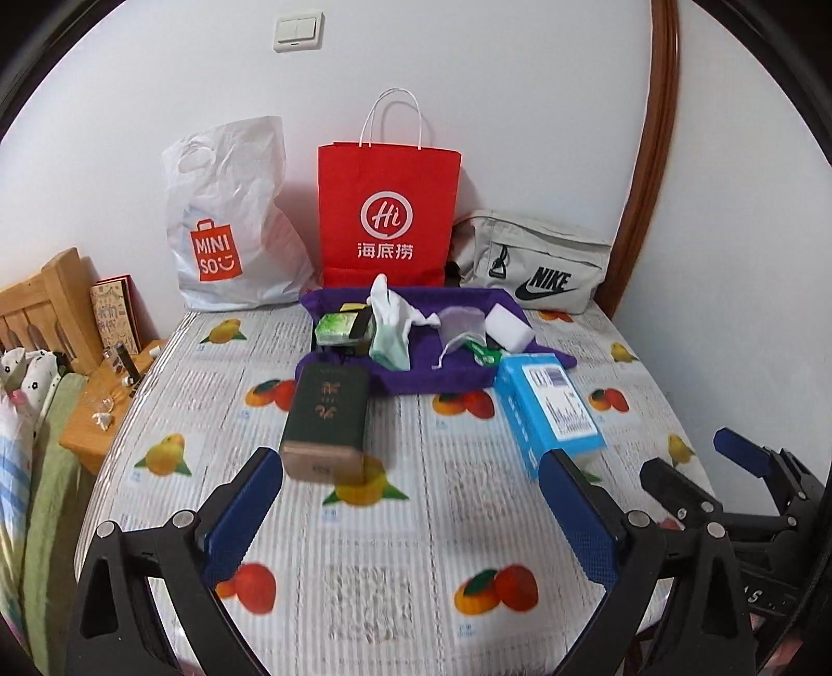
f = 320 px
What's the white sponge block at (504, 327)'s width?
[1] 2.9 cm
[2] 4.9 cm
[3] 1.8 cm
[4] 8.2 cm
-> [2] 4.9 cm
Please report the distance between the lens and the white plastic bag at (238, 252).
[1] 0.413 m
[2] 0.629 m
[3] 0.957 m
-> [1] 0.413 m
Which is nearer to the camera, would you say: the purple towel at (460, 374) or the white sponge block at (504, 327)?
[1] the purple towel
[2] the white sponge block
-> [1] the purple towel
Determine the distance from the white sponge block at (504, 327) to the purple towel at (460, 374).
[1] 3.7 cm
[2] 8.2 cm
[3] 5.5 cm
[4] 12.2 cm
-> [4] 12.2 cm
